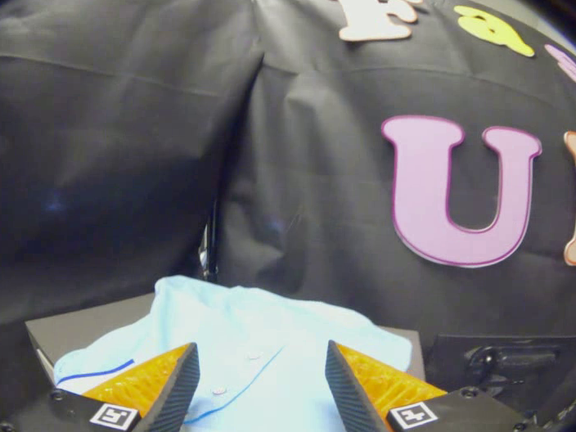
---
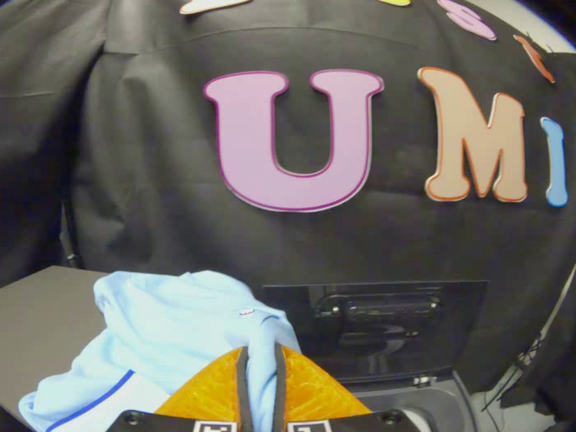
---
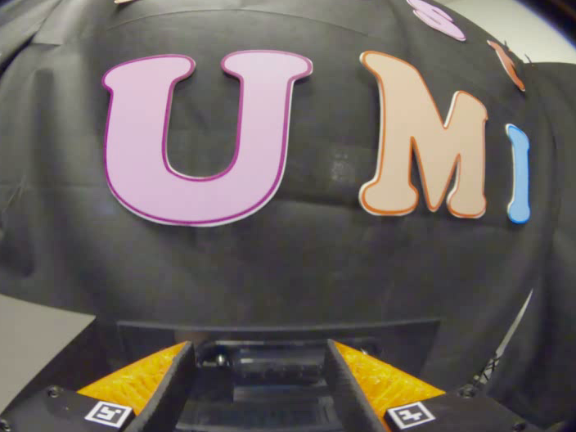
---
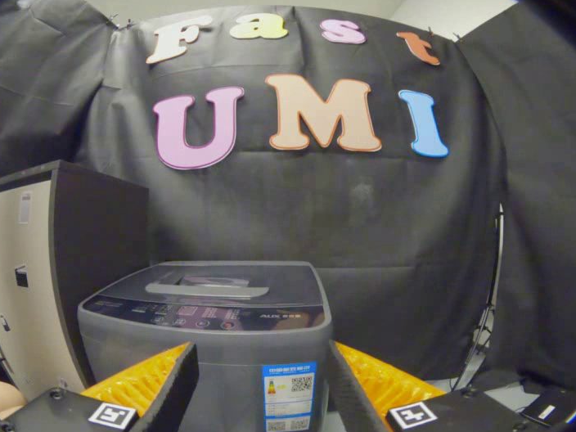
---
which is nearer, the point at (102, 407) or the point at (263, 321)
The point at (102, 407) is closer.
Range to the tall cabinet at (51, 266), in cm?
It's roughly 26.8 centimeters from the lens.
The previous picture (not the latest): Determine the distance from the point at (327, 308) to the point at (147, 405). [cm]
It's about 37.0 centimeters.
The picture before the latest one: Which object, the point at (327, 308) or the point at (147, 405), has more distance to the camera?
The farther one is the point at (327, 308).
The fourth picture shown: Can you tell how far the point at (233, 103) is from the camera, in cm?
Depth: 73.2 centimeters.
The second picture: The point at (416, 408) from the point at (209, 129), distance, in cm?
I get 69.7 centimeters.
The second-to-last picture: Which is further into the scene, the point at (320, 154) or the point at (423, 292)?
The point at (423, 292) is the more distant one.
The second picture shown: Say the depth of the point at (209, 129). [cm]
It's 45.5 centimeters away.
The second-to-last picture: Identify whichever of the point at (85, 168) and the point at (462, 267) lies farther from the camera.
The point at (462, 267) is farther.
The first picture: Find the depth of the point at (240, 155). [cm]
That's 52.8 centimeters.
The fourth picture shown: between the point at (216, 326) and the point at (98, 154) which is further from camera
The point at (98, 154) is the more distant one.
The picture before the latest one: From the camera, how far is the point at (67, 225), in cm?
The point at (67, 225) sits about 31.7 centimeters away.
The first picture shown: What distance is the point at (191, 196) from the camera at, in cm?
Depth: 45.6 centimeters.
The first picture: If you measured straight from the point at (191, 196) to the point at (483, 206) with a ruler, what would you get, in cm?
Just about 52.1 centimeters.
